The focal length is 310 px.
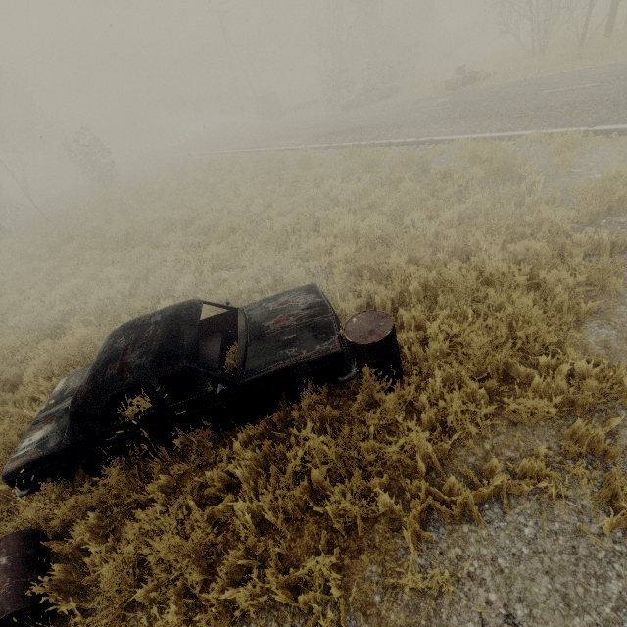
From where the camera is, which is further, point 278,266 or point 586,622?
point 278,266

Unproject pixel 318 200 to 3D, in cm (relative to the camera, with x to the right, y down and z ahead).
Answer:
(15, -312, 866)

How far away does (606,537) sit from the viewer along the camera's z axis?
91.9 inches

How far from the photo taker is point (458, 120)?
11.1 metres

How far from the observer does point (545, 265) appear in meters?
4.41

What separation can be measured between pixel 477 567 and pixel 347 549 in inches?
40.5

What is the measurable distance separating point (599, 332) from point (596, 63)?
1558 cm

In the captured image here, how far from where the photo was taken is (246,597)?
2467 millimetres

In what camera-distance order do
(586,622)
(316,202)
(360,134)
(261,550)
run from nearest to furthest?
(586,622), (261,550), (316,202), (360,134)

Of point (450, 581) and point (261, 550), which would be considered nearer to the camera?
point (450, 581)

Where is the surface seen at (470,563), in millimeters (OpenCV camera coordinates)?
(1225, 1949, 2441)

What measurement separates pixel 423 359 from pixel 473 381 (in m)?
0.65

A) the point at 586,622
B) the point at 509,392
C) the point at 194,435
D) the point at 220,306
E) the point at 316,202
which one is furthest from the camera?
the point at 316,202

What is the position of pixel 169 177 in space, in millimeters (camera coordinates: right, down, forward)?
(-10279, -9718, 22453)

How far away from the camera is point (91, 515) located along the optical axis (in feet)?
11.0

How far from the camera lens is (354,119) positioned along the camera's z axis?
1788 cm

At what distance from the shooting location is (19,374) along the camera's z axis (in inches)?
251

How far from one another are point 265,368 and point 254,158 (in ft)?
53.3

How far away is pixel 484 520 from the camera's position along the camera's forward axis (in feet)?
8.60

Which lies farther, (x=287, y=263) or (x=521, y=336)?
(x=287, y=263)

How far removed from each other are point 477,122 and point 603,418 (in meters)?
10.6
